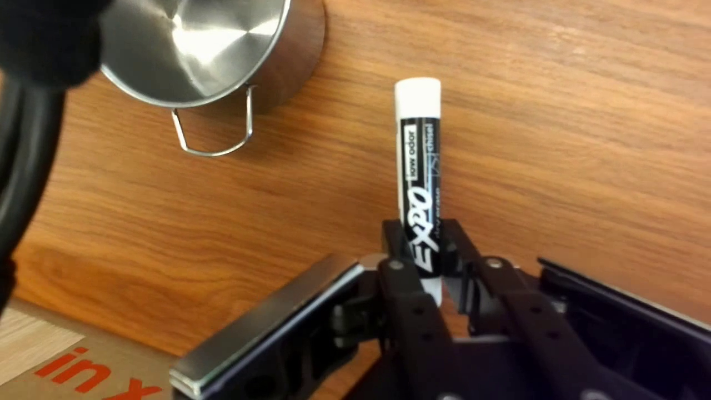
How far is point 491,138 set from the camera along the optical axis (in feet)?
0.713

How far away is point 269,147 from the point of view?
0.238 metres

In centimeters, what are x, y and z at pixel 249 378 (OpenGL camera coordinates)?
(-2.3, -3.7, -8.5)

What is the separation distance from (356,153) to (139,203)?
0.465ft

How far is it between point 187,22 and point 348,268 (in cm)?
18.8

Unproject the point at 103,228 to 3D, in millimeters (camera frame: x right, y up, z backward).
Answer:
(-164, -17, -263)

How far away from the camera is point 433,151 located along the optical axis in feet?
0.520

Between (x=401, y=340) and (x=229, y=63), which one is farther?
(x=229, y=63)

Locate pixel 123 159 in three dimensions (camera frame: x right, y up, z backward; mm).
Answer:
(-146, 27, -255)

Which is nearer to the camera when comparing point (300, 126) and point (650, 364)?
point (650, 364)

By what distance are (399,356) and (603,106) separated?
0.179m

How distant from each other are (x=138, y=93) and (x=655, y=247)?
0.258 metres

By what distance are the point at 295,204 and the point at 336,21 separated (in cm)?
10.5

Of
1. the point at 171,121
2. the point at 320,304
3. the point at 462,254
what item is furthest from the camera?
the point at 171,121

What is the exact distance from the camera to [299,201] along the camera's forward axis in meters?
0.239

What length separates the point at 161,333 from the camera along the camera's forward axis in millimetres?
264

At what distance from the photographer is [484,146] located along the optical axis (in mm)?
219

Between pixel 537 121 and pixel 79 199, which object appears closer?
pixel 537 121

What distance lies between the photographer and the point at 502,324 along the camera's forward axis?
4.01 inches

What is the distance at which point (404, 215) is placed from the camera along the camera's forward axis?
163 millimetres

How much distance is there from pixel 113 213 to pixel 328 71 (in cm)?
16.5

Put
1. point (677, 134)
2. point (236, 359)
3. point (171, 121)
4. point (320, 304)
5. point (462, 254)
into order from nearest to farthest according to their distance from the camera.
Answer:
point (236, 359) → point (320, 304) → point (462, 254) → point (677, 134) → point (171, 121)

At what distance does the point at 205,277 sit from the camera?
254mm
